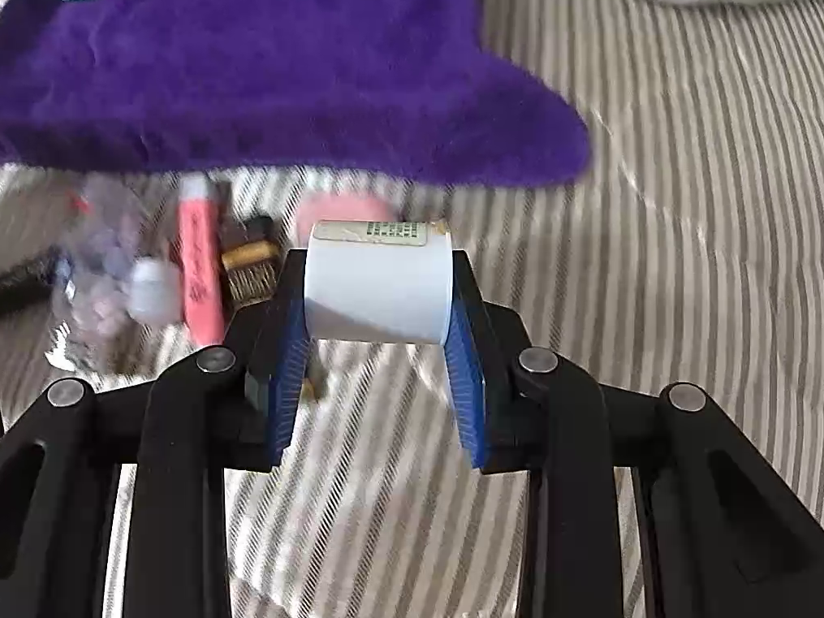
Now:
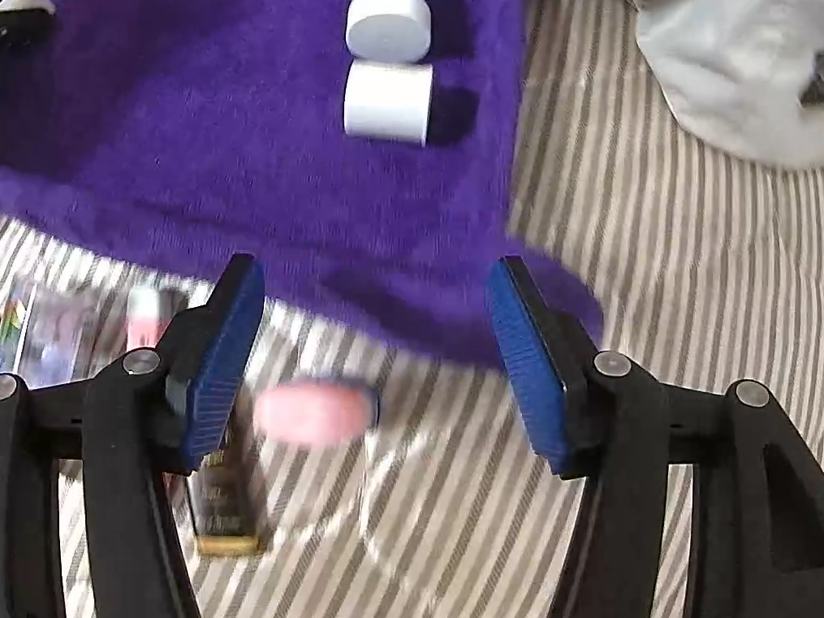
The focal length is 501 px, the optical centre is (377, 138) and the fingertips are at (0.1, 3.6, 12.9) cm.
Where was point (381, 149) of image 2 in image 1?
[376, 35]
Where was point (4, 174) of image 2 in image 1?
[62, 121]
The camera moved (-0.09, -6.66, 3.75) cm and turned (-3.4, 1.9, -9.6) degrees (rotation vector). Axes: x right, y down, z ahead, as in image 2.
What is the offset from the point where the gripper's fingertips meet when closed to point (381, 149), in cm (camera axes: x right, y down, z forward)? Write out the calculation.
Same point in image 1: (376, 35)
Lens distortion: small
Corrected for the turn = (376, 35) rotated by (3.4, -1.9, 9.6) degrees = (379, 4)
Shift in y = 4 - 149 = -145 px
Pixels from centre = 4 - 138 = -134 px
Depth = (focal length * move down - pixels from centre * move ahead) / shift = (501 * (-6.66) - (-134) * 3.75) / (-145) = (-3336.66 - (-502.5)) / (-145) = -2834.16 / (-145) = 19.5 cm
Right of the camera = (x - centre x) * depth / focal length = (381 - 377) * 19.5 / 501 = 0.2 cm
Down from the camera = (y - centre y) * depth / focal length = (149 - 138) * 19.5 / 501 = 0.4 cm
Offset = (right, down, depth) - fingertips = (0.2, 0.4, 19.5) - (0.1, 3.6, 12.9) = (0.1, -3.2, 6.6) cm
Between the fingers? no
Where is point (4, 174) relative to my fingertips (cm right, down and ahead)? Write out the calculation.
Same point in image 1: (62, 121)
Lens distortion: too large to triangulate
Estimated depth: about 16.5 cm
Right of the camera: about -15.5 cm
Down from the camera: about 1.5 cm
Offset = (right, down, depth) - fingertips = (-15.5, 1.5, 16.5) - (0.1, 3.6, 12.9) = (-15.6, -2.1, 3.6) cm
Between the fingers? no
